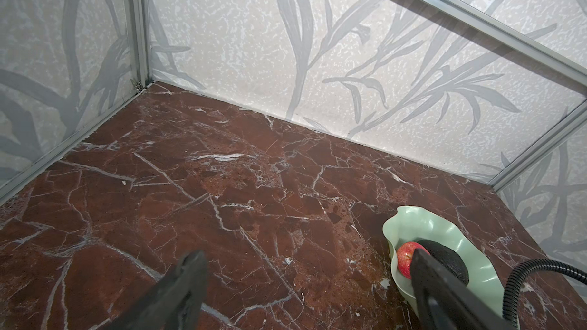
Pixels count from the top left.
The fruit bowl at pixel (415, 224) is positioned to the gripper's right.
The image puts the fruit bowl at a depth of 0.42 m.
The gap between the jaw tips and the small round red apple-like fruit is about 0.36 m.
Distance from the claw tips to the avocado is estimated at 0.41 m.
